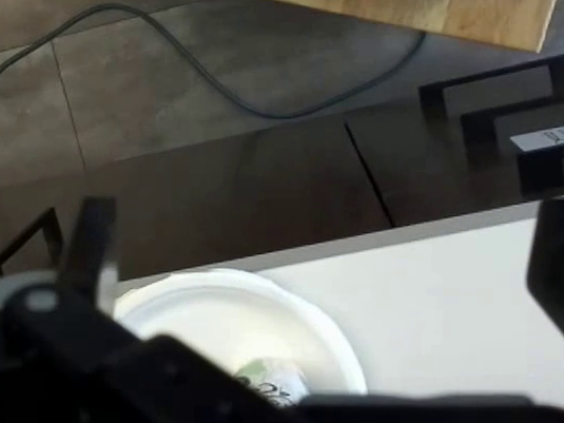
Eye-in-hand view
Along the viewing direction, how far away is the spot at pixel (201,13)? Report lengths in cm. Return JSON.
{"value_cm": 136.1}

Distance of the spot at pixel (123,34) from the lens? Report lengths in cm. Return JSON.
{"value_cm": 137.4}

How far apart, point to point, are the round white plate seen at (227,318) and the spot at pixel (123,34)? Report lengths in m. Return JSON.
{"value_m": 0.919}

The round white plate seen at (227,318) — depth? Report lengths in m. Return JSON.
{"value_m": 0.587}

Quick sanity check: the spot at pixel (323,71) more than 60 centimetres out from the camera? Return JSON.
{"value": true}

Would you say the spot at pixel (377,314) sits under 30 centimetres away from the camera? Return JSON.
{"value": false}

